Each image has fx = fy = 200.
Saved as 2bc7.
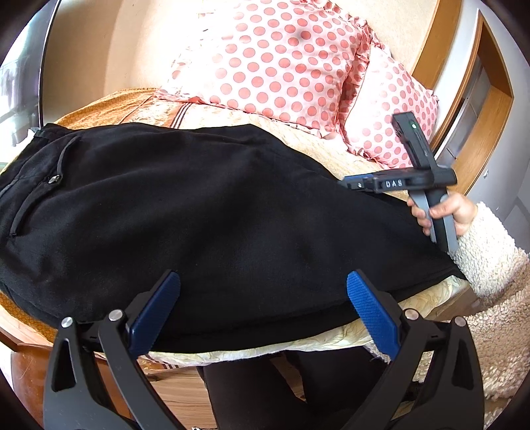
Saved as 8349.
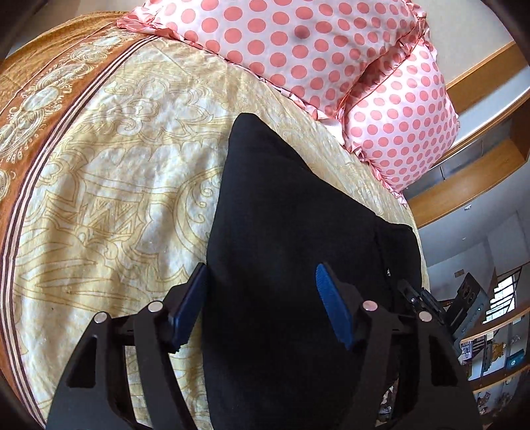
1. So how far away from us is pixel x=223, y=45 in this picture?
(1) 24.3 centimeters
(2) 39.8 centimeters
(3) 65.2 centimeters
1
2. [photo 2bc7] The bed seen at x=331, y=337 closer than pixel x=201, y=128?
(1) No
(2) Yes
2
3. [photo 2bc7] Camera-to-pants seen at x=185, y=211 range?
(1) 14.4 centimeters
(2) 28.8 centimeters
1
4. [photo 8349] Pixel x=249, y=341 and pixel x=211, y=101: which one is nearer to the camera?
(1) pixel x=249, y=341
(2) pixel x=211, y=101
1
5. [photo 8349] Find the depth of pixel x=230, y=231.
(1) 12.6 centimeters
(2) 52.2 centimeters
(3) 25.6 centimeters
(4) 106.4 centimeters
1
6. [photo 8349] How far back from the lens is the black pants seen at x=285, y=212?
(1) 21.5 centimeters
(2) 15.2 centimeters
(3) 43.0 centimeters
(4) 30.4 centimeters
2
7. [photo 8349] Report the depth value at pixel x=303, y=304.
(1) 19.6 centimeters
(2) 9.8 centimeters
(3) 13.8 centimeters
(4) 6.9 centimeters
3
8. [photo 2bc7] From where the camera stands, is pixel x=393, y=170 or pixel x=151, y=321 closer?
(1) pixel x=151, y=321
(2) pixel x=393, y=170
1
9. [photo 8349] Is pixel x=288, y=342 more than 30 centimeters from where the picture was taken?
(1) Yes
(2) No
2
